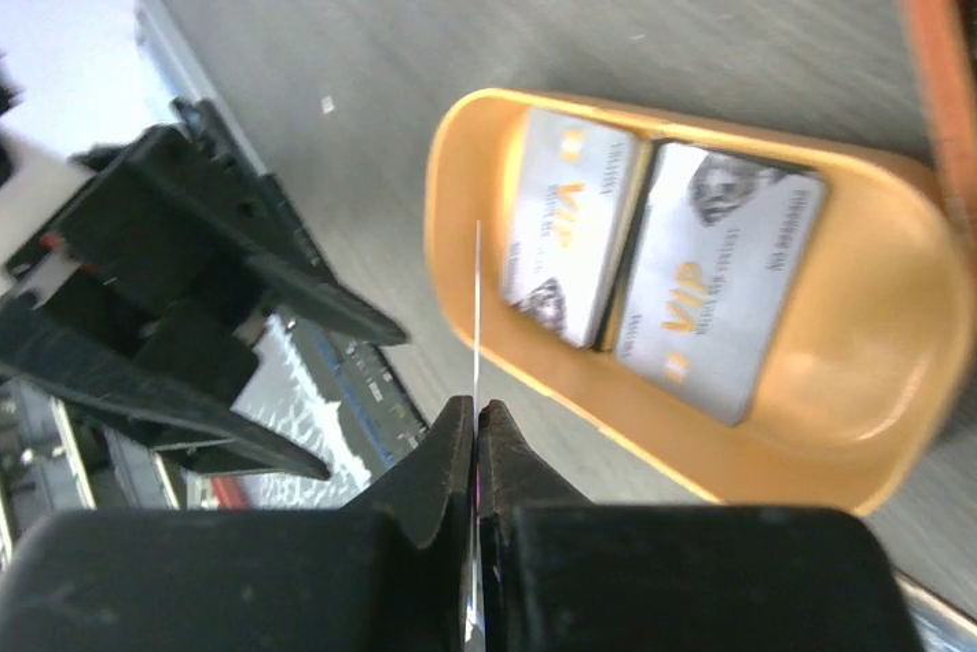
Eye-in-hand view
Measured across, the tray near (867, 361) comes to 11 centimetres.
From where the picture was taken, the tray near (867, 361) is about 17 centimetres away.
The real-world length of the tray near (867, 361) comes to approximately 19 centimetres.
